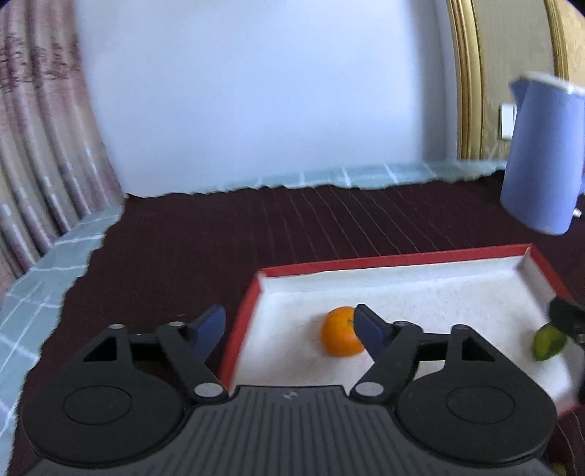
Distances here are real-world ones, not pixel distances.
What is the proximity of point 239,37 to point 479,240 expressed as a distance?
2.442 feet

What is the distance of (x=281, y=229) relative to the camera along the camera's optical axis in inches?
15.18

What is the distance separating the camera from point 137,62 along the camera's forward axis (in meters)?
0.64

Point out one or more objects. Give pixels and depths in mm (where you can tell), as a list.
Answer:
- blue kettle (541, 154)
- orange (338, 333): 198 mm
- green fruit (548, 342)

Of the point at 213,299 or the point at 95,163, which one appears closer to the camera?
the point at 213,299

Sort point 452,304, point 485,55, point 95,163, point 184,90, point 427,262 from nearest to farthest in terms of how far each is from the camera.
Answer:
point 452,304 < point 427,262 < point 485,55 < point 184,90 < point 95,163

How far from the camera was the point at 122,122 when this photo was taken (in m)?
0.78

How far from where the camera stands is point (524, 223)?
0.30 metres

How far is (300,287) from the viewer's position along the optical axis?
0.27 meters

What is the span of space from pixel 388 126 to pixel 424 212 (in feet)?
1.42

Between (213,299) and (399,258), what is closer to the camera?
(399,258)

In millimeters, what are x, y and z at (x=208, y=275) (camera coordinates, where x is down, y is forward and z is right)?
(39, 328, -101)

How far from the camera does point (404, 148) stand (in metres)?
0.71

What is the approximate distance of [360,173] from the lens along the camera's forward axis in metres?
0.52

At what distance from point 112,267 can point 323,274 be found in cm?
34.3

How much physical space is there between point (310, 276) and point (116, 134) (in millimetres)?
968

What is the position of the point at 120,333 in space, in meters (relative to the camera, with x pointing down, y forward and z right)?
(0.032, 0.080, -0.060)

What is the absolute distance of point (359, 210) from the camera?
15.54 inches
